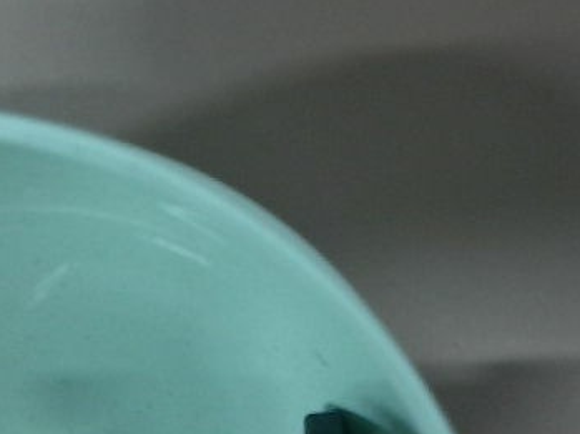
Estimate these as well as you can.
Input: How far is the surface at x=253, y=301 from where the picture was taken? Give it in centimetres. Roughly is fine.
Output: around 16 cm
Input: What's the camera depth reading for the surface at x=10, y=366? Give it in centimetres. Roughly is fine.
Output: around 17 cm
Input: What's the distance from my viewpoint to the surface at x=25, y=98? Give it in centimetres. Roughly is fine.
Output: around 16 cm
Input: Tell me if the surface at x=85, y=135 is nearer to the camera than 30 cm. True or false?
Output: true
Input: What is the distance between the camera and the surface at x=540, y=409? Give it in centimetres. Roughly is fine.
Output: around 17 cm
